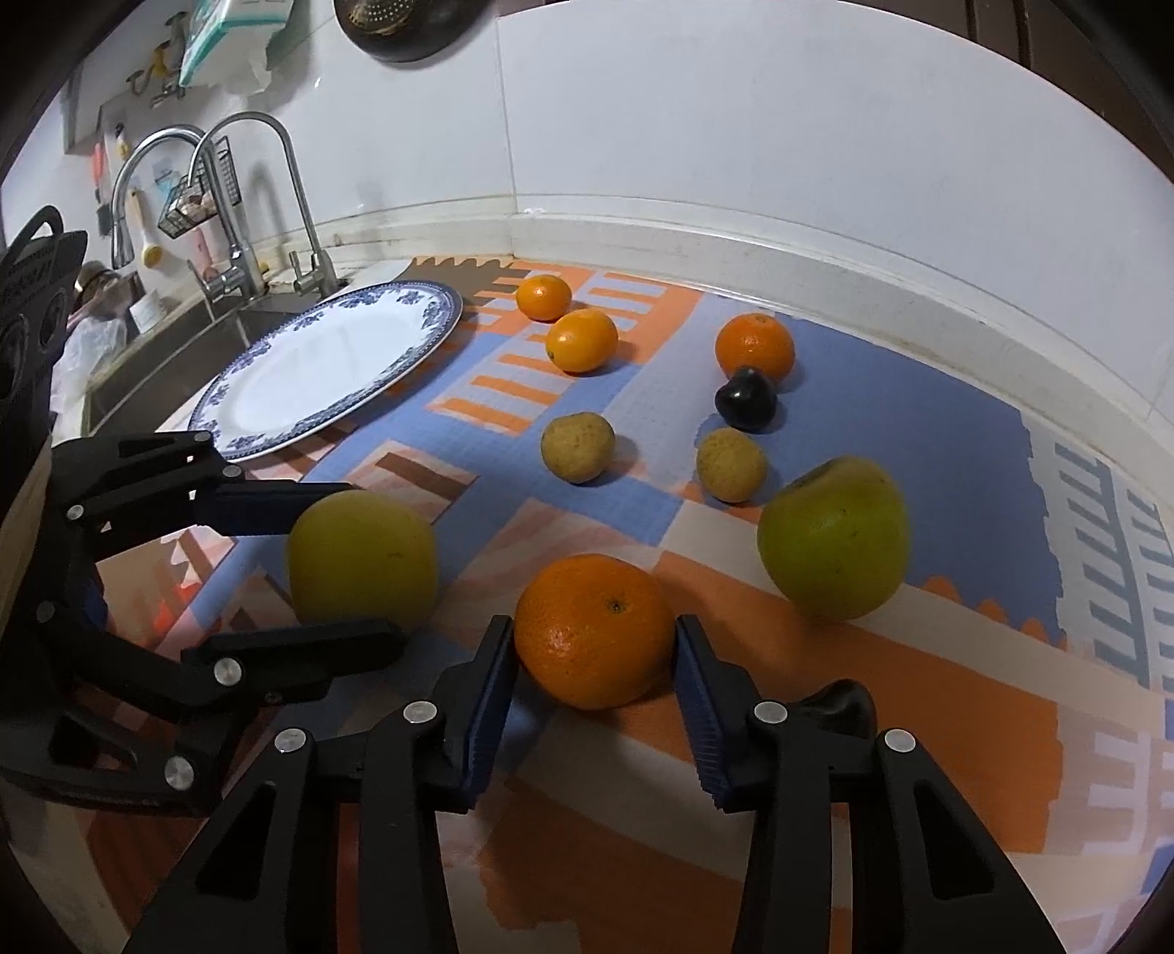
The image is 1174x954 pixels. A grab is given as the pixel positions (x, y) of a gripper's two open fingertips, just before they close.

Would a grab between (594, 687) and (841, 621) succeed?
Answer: No

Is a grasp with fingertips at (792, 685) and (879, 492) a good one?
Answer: Yes

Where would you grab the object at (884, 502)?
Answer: [[729, 507], [911, 622]]

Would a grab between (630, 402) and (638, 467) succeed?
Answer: No

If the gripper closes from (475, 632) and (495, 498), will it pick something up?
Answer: No

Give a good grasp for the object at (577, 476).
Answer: [[521, 506], [635, 426]]

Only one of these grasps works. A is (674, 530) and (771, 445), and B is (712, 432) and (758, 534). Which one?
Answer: A

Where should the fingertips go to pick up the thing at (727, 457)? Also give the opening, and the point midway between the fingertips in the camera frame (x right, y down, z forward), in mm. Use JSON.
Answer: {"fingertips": [[674, 515], [773, 456]], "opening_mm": 53, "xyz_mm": [49, -8, 162]}

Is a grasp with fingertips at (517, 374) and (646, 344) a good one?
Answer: Yes

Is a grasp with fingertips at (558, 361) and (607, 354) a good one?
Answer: No

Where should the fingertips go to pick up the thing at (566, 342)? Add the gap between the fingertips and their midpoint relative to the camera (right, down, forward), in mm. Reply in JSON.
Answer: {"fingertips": [[509, 354], [660, 358]], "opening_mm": 79, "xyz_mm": [-6, -77, 223]}

